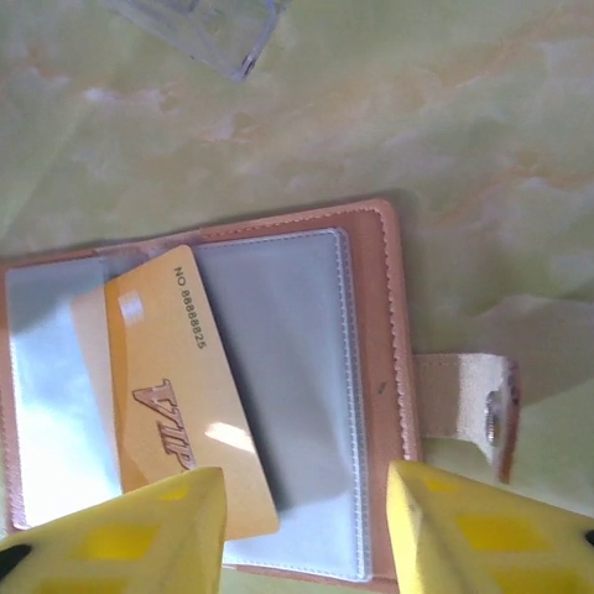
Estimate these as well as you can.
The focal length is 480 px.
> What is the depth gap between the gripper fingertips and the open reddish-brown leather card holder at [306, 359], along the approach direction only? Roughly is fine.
Approx. 4 centimetres
